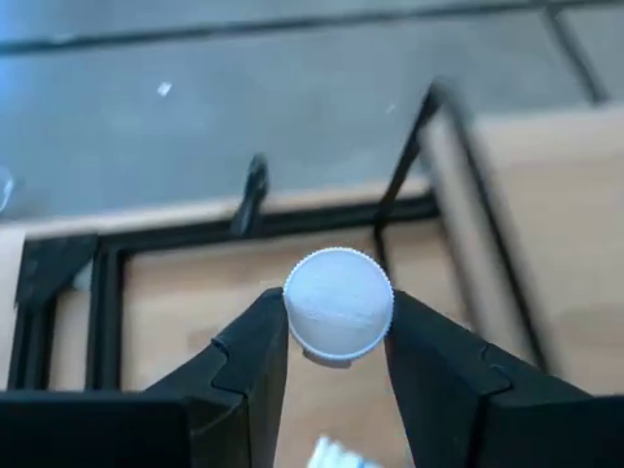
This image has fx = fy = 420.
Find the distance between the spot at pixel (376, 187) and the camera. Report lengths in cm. 39.8 cm.
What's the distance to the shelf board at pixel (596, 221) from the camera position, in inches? 8.9 in.
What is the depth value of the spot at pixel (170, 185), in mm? 1402 mm.
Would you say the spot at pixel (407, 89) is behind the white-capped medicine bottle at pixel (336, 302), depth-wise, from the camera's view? Yes.
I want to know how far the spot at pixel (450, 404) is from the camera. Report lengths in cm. 6.8 cm.
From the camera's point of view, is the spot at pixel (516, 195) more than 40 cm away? No.
